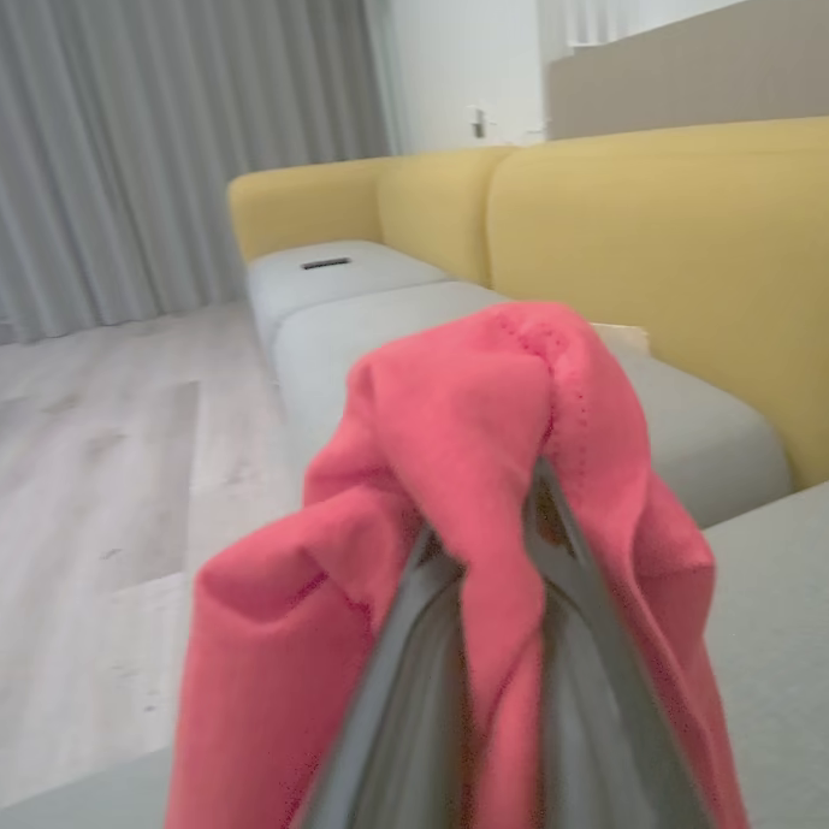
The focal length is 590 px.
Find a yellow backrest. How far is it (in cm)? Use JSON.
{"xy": [804, 243], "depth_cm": 70.6}
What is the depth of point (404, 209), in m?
2.21
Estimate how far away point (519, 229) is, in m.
1.42
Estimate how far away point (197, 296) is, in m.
3.32
